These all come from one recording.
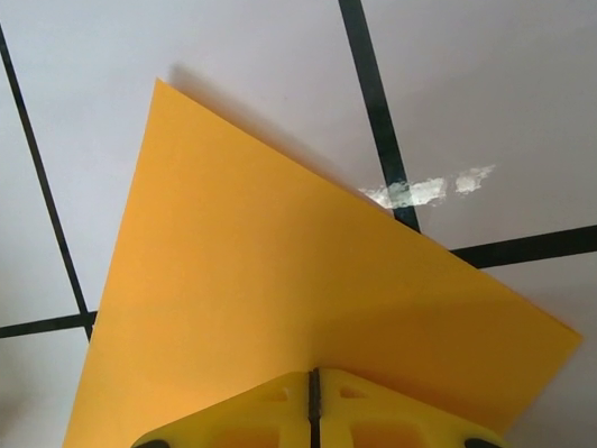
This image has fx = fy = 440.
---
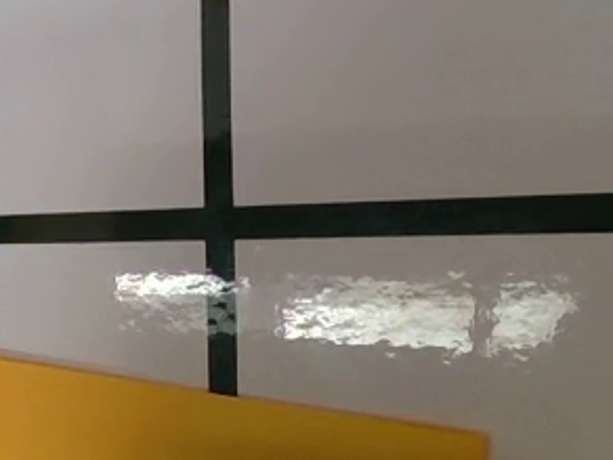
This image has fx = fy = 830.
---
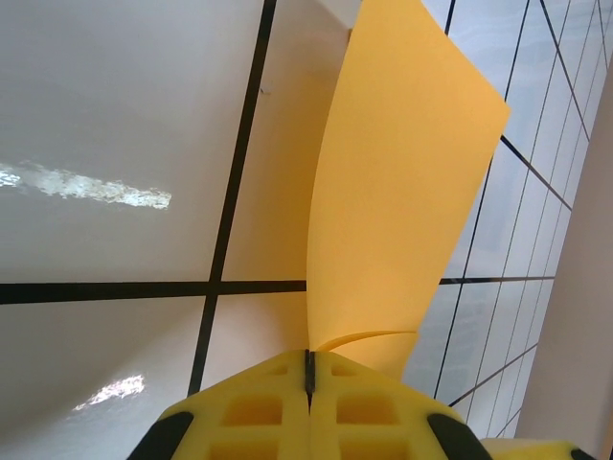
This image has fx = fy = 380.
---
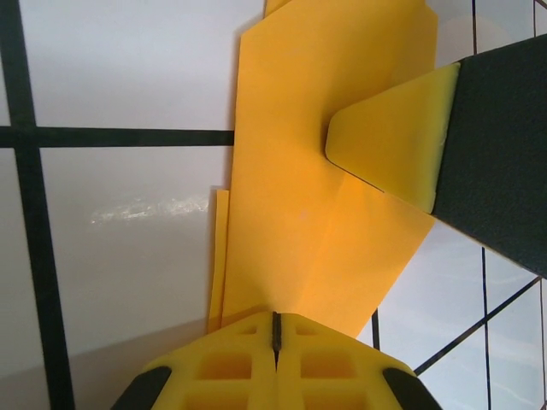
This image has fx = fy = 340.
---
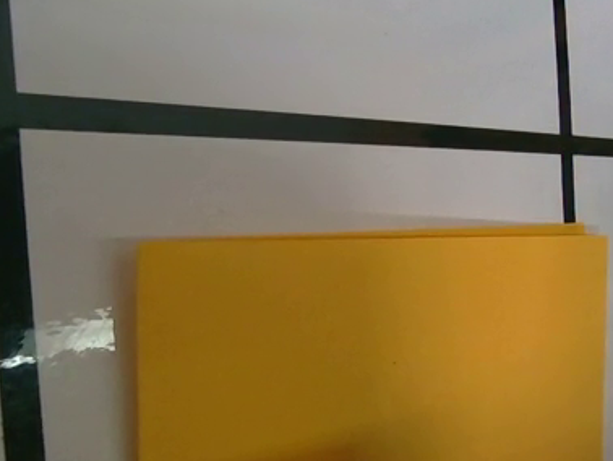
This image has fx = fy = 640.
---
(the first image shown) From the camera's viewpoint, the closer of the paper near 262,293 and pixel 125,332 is the paper near 262,293.
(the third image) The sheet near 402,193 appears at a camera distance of 0.129 metres.
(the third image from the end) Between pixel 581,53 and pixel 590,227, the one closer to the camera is pixel 581,53.
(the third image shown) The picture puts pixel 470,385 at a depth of 0.323 metres.
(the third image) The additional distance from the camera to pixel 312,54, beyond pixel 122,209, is 0.032 metres.
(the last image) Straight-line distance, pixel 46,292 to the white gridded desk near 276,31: 0.046 metres.
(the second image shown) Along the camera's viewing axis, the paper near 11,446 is 0.112 metres out.
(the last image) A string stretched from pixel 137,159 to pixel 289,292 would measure 0.027 metres.
